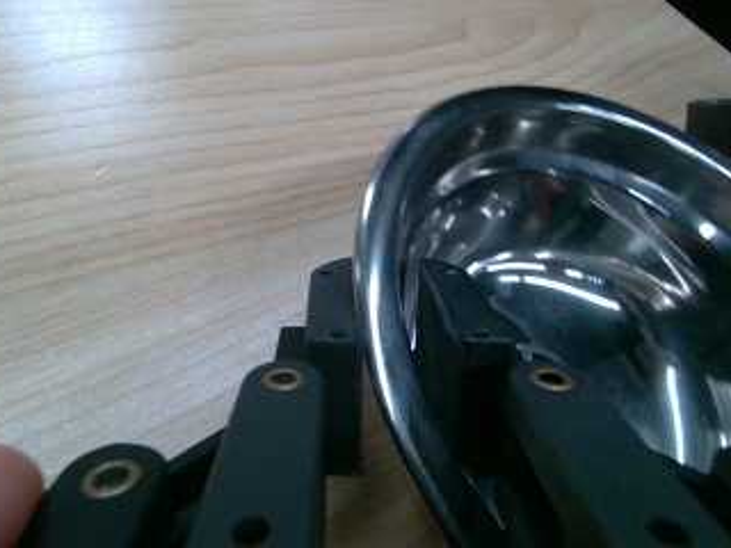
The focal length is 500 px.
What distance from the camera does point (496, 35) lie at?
242 mm

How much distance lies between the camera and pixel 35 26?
15.1 centimetres

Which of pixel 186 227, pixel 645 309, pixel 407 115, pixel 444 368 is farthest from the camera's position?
pixel 407 115

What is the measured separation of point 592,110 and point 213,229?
0.372ft

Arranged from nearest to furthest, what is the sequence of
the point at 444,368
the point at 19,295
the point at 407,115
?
the point at 444,368
the point at 19,295
the point at 407,115

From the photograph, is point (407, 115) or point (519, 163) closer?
point (519, 163)

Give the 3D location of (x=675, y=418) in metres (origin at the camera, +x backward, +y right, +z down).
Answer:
(-0.132, 0.080, 0.038)

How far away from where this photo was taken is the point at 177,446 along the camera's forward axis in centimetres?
10.0

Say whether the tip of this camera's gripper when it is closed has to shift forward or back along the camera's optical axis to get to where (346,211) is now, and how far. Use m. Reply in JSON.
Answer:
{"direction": "forward", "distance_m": 0.036}

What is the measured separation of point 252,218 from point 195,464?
8.4 centimetres

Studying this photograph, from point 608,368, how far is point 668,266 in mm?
46

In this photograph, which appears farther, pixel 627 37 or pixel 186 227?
pixel 627 37

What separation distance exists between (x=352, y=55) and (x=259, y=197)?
0.087 metres

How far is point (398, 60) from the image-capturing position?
8.01 inches

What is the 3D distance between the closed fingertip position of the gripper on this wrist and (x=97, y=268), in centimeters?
6.9

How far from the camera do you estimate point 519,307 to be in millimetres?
146

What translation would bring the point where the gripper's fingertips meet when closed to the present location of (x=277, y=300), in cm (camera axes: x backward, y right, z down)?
(-1.2, -2.7, -0.1)

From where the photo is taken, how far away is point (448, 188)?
0.474 ft

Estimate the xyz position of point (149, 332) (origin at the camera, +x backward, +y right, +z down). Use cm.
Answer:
(-11.1, -4.9, 1.3)

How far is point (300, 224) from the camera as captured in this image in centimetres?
14.1

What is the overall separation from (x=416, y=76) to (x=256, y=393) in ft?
0.554

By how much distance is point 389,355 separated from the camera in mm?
80

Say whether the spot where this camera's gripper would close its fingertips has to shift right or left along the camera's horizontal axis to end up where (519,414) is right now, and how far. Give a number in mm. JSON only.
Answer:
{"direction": "right", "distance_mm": 16}

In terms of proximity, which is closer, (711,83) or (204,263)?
(204,263)

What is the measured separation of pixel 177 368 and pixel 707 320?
0.483 ft

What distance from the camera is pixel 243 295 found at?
0.405 feet

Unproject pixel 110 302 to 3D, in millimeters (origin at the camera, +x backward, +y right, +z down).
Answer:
(-112, -59, 7)
